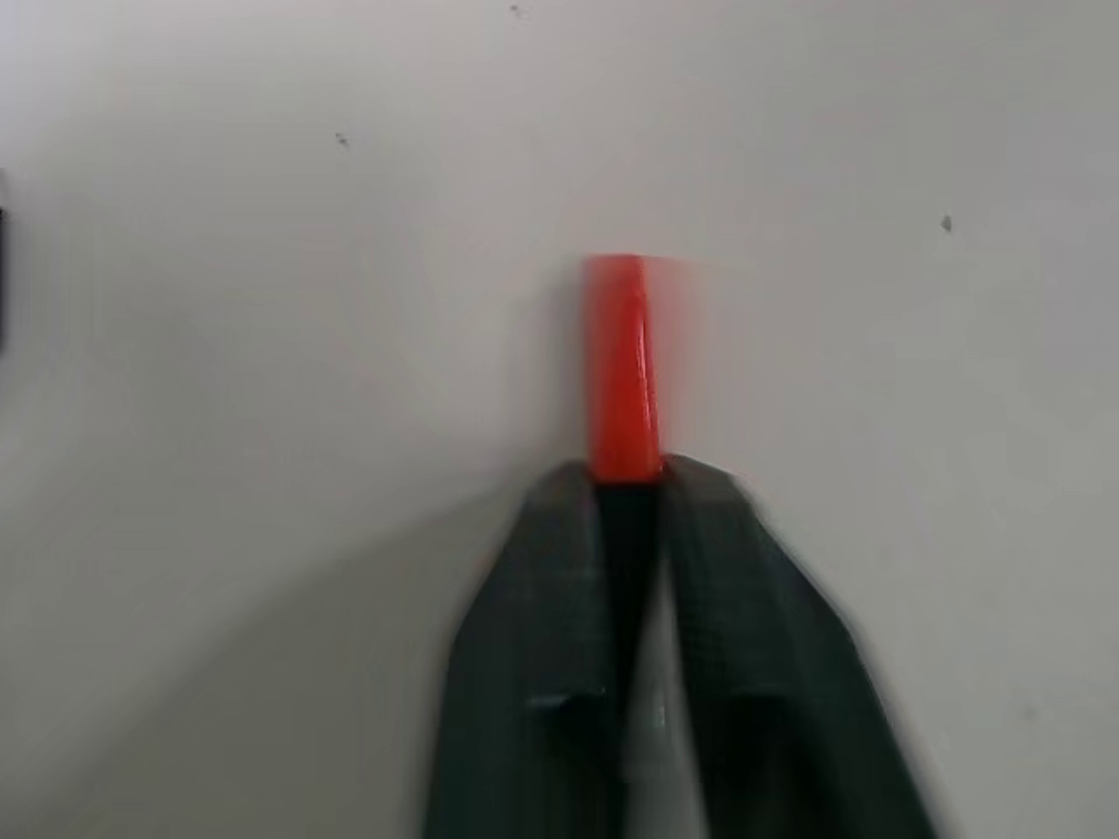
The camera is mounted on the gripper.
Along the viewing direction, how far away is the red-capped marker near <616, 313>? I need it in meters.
0.098 meters
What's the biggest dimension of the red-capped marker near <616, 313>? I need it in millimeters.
33 millimeters
